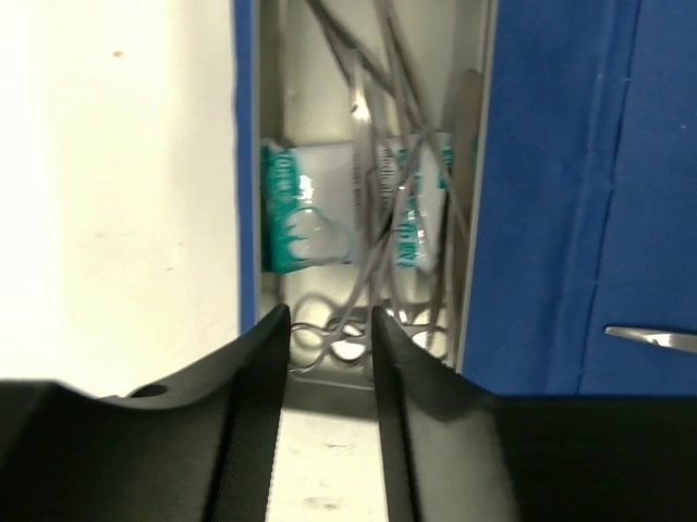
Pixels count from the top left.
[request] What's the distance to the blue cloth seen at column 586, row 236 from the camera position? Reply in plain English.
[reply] The depth is 17.9 cm.
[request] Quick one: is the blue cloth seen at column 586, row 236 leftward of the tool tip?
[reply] nope
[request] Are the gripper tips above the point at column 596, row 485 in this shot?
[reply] Yep.
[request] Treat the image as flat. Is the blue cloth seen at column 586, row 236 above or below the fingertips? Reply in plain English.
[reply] The blue cloth seen at column 586, row 236 appears above the fingertips in the image.
